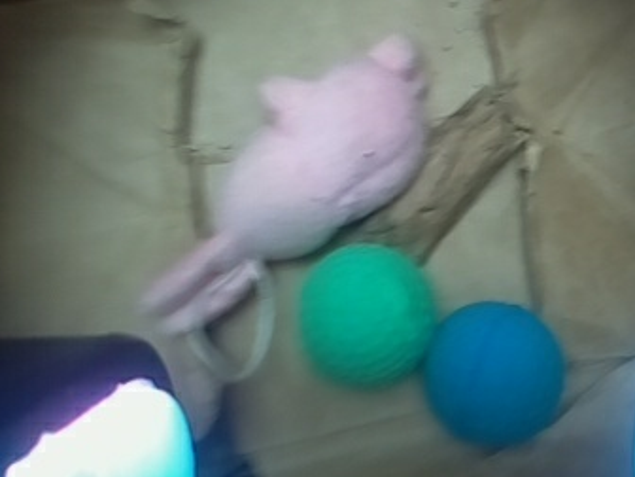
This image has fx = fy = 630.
Query: Is the breadth of the teal-blue ball near (x=494, y=371) smaller than 2.8 cm?
Result: no
Query: Camera distance of the teal-blue ball near (x=494, y=371) in cm? Round it. Tell me briefly.
Result: That's 16 cm.
Query: would the green ball near (x=363, y=315) be more than 2 cm across
Result: yes
Query: What depth would a depth sensor at the camera report for the pink plush toy in cm? Round it. Tell me briefly.
Result: Around 16 cm.
Query: What is the true 3D distance from the green ball near (x=363, y=315) to the pink plush toy near (x=322, y=169) in cm? Round it. Tell me briefly.
Result: It's about 4 cm.
